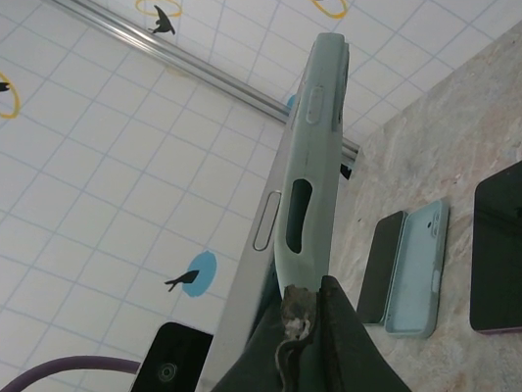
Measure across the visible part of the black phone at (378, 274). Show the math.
True size ~ 14.2 cm
Edges: (368, 323), (391, 215)
Size in the image = sqrt((391 - 368)**2 + (323 - 215)**2) = 110 px
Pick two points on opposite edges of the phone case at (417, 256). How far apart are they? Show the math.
True size ~ 15.2 cm
Edges: (409, 336), (423, 207)
Size in the image = sqrt((423 - 409)**2 + (336 - 207)**2) = 130 px
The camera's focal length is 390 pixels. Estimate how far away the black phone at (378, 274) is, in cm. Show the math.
Depth = focal length * true size / size in the image = 390 * 14.2 / 110 = 50.3 cm
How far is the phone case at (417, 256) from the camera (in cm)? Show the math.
Depth = focal length * true size / size in the image = 390 * 15.2 / 130 = 45.6 cm
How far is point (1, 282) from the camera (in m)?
0.59
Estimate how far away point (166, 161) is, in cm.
74.8
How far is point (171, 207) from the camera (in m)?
0.72
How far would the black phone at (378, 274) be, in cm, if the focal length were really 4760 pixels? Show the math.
Depth = focal length * true size / size in the image = 4760 * 14.2 / 110 = 614.5 cm
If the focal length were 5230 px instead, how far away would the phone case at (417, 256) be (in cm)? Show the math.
Depth = focal length * true size / size in the image = 5230 * 15.2 / 130 = 611.5 cm
